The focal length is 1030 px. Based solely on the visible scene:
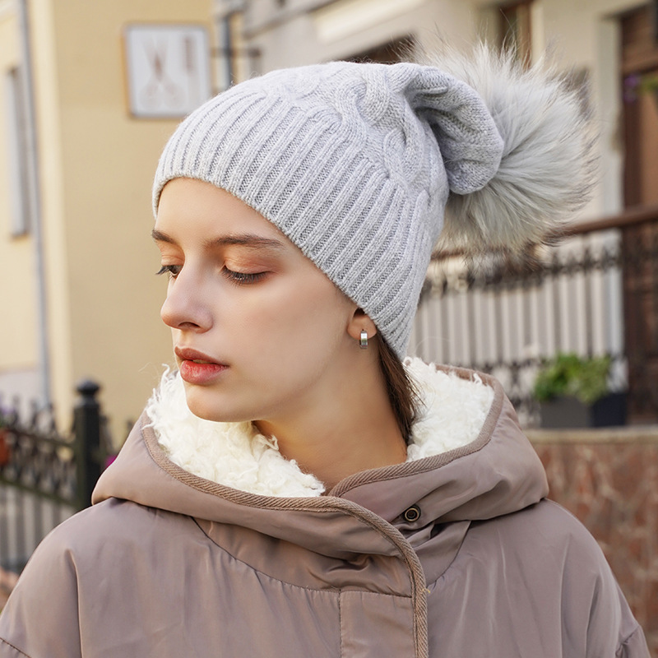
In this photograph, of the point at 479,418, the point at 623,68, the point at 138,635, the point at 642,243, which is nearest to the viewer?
the point at 138,635

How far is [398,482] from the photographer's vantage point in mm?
1684

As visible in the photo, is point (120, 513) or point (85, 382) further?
point (85, 382)

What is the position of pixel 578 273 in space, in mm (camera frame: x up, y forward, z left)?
(358, 6641, -1611)

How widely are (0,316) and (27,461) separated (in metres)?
7.68

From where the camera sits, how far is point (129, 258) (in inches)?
435

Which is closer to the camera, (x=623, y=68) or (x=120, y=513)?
(x=120, y=513)

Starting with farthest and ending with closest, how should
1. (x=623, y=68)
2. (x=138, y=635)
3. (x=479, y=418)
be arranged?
1. (x=623, y=68)
2. (x=479, y=418)
3. (x=138, y=635)

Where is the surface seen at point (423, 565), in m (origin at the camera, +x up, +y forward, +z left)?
(-0.39, 1.68, -0.15)

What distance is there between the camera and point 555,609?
1.73 meters

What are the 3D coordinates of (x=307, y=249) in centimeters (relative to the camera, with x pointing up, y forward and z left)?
(13, 164, 3)

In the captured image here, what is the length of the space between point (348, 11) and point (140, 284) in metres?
3.79

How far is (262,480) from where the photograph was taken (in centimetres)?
168

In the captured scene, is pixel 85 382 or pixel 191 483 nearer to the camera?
pixel 191 483

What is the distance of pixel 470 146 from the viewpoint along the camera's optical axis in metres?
1.88

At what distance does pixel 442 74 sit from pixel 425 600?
91cm

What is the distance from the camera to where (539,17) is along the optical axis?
294 inches

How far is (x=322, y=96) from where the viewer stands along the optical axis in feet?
5.66

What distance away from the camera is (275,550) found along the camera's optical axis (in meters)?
1.64

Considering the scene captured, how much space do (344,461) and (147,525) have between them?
1.19 feet

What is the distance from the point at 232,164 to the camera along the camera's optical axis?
1.60 m

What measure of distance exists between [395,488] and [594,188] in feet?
2.68

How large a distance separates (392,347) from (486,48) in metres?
0.65
